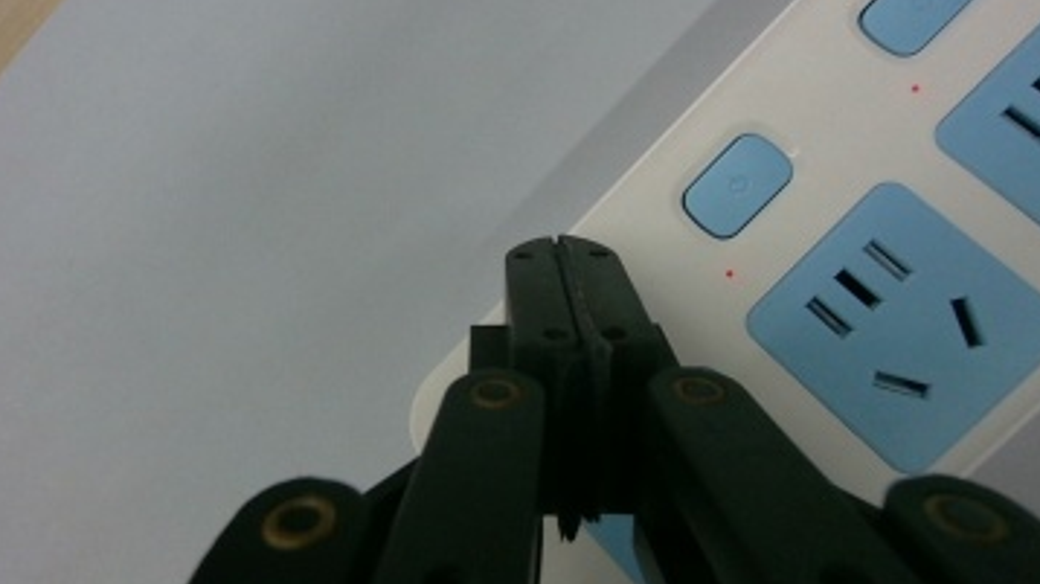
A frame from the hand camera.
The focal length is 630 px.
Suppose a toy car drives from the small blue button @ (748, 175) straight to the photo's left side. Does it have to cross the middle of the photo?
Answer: yes
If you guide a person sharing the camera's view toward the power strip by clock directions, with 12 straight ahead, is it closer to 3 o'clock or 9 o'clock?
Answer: 3 o'clock
